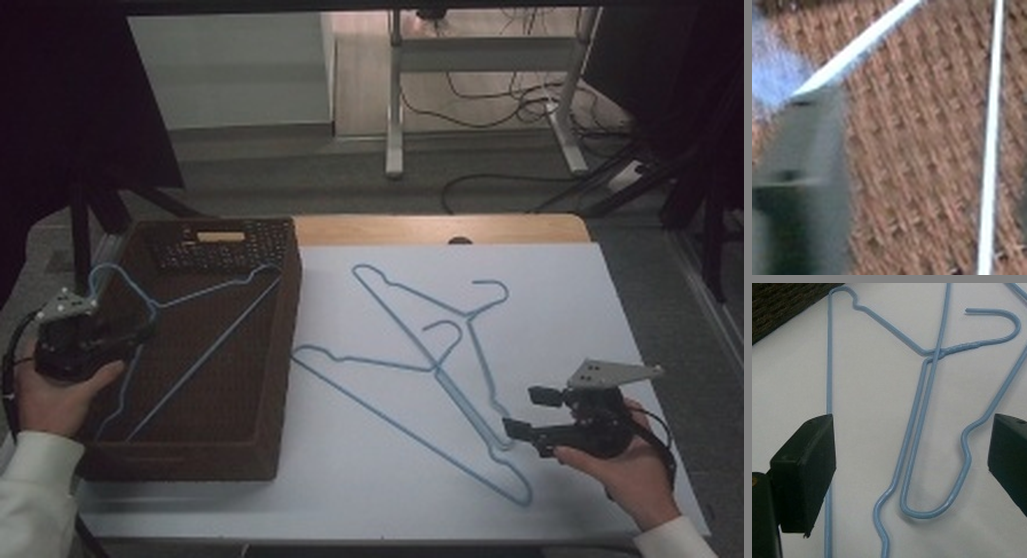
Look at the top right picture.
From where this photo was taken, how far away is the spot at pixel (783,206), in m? 0.082m.
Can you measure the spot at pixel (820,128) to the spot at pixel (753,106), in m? My estimate is 0.196m.
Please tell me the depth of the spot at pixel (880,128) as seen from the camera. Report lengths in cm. It's about 27.6cm away.
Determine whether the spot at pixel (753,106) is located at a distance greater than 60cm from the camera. nope
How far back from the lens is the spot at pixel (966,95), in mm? I'd estimate 290mm.
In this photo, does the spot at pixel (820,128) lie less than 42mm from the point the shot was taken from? nope
